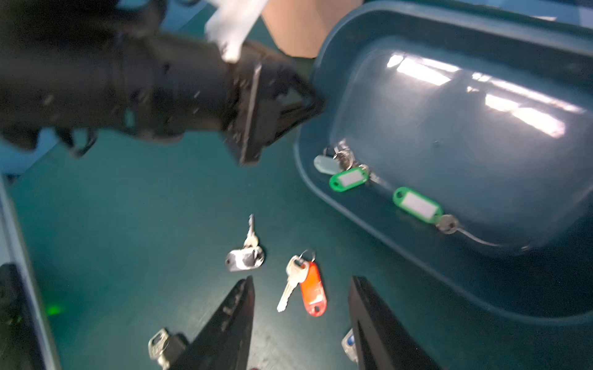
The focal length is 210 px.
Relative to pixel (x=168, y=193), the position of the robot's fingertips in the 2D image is lower.
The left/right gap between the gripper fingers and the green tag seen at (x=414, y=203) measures 0.119 m right.
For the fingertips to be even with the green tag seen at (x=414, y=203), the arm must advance 0.123 m.
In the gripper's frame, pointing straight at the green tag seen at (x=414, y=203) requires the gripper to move down.
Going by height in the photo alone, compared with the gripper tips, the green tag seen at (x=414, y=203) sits higher.
